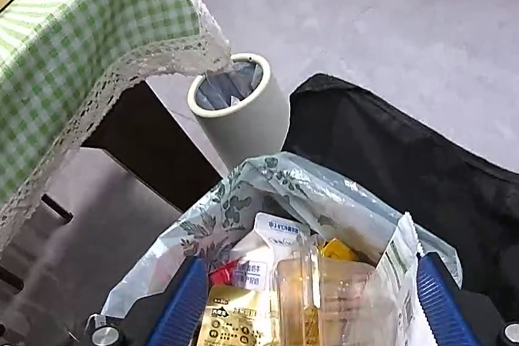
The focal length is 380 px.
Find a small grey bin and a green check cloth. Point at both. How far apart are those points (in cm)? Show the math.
Small grey bin: at (243, 111), depth: about 78.9 cm
Green check cloth: at (3, 75), depth: about 20.4 cm
Gap across the image: about 9.1 cm
Depth gap = 78.9 - 20.4 = 58.5 cm
Straight-line distance = sqrt(gap across the image^2 + depth gap^2) = sqrt(9.1^2 + 58.5^2) = 59.2 cm
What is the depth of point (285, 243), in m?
0.325
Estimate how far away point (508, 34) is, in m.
1.137
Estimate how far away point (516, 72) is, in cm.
103.3
